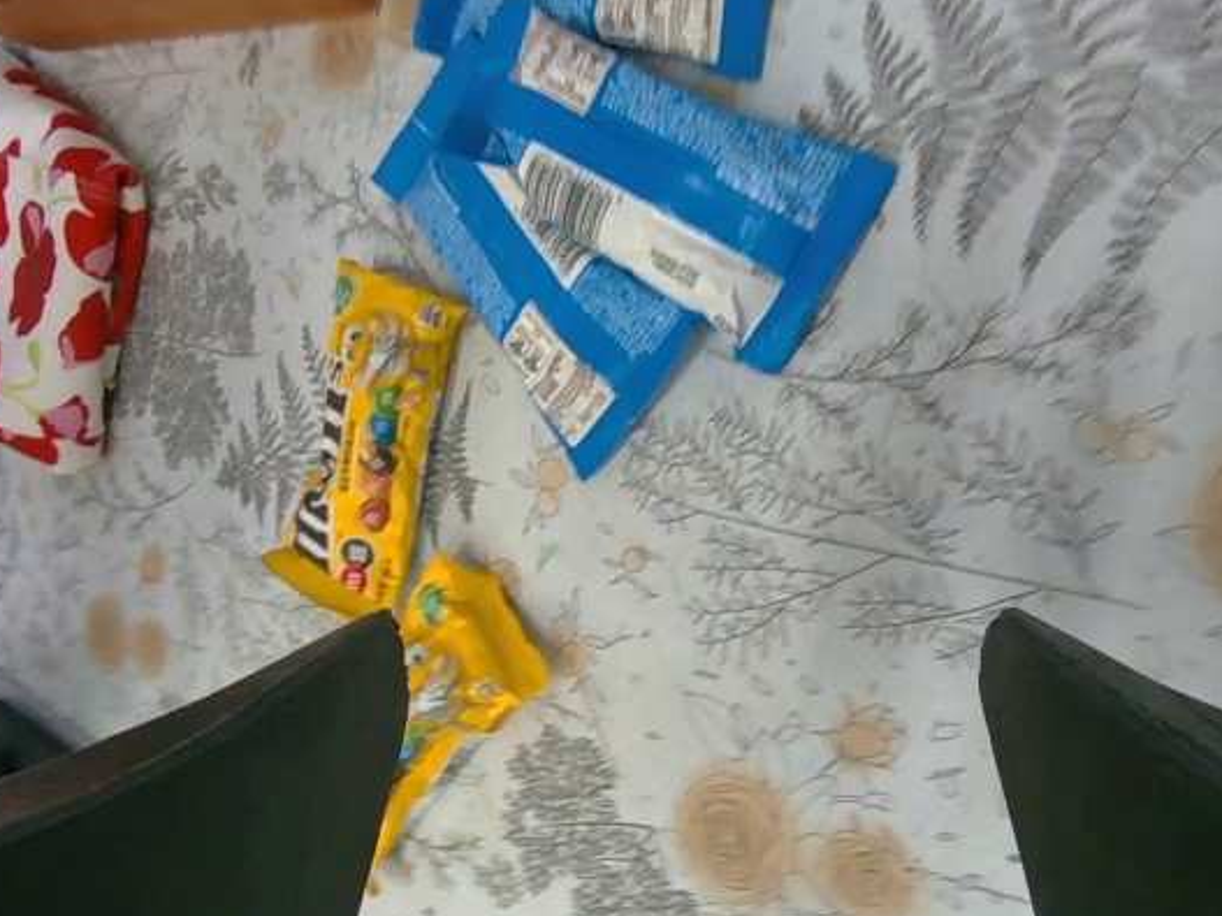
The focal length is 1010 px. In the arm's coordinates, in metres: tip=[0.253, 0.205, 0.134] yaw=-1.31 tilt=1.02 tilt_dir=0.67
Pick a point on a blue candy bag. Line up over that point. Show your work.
Blue candy bag: pixel (726, 202)
Spot straight below the gripper: (971, 589)
Error right in the image ≈ -0.059 m
Error up in the image ≈ 0.105 m
Image right, in the arm's axes = (cos(yaw), sin(yaw)) = (cos(-1.31), sin(-1.31)) = (0.258, -0.966)
Image up, in the arm's axes = (-sin(yaw), cos(yaw)) = (0.966, 0.258)
Move = error right × image right + error up × image up = -0.059 × (0.258, -0.966) + 0.105 × (0.966, 0.258) = (0.086, 0.084) m
Goal = tip + move = (0.253, 0.205) + (0.086, 0.084) = (0.339, 0.289) m
Distance to move = √(0.086² + 0.084²) = 0.120 m
Lined up before moving (within 0.02 m)? 0.120 ≥ 0.02, so no
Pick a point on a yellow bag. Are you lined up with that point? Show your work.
Yellow bag: pixel (344, 562)
Spot straight below the gripper: (971, 589)
Error right in the image ≈ -0.223 m
Error up in the image ≈ 0.006 m
Image right, in the arm's axes = (cos(yaw), sin(yaw)) = (cos(-1.31), sin(-1.31)) = (0.258, -0.966)
Image up, in the arm's axes = (-sin(yaw), cos(yaw)) = (0.966, 0.258)
Move = error right × image right + error up × image up = -0.223 × (0.258, -0.966) + 0.006 × (0.966, 0.258) = (-0.052, 0.217) m
Goal = tip + move = (0.253, 0.205) + (-0.052, 0.217) = (0.201, 0.422) m
Distance to move = √((-0.052)² + 0.217²) = 0.223 m
Lined up (within 0.02 m)? 0.223 ≥ 0.02, so no
